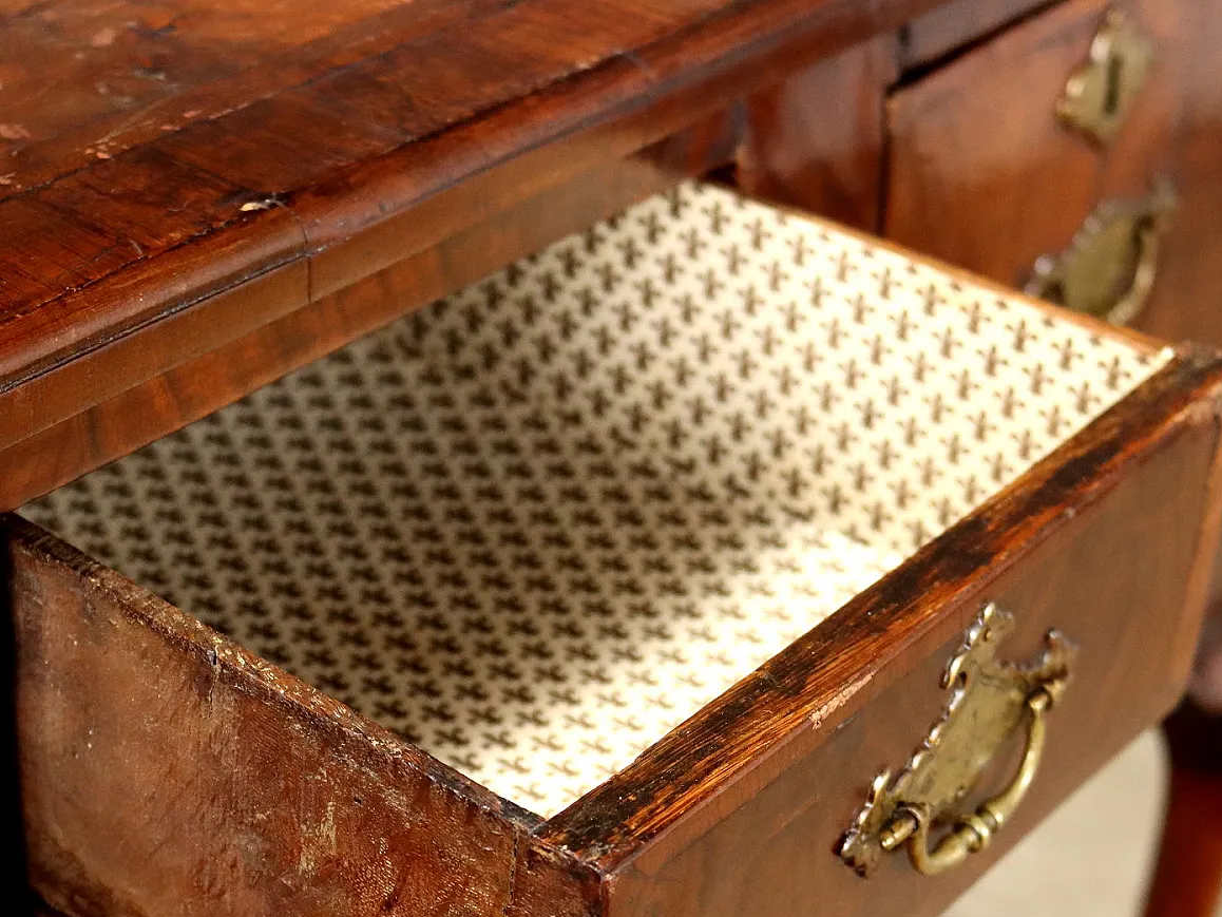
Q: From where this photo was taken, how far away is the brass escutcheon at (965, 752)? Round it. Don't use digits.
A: Eighty-five centimetres.
